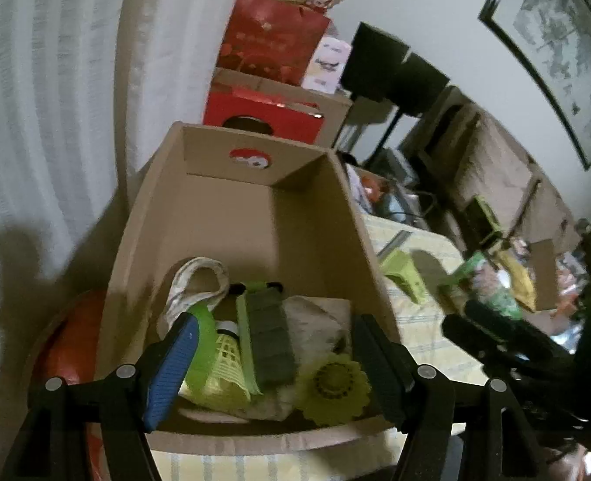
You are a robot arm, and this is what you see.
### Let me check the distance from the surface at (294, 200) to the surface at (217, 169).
4.9 inches

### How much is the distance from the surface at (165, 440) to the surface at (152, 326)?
4.8 inches

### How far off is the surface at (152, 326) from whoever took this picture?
8.4 inches

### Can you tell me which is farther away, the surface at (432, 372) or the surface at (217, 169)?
the surface at (217, 169)

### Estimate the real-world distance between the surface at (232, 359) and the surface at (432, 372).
6.9 inches

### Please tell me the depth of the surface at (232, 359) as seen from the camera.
8.1 inches

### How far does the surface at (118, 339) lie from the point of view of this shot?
5.5 inches

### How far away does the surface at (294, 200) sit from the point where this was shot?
15.9 inches

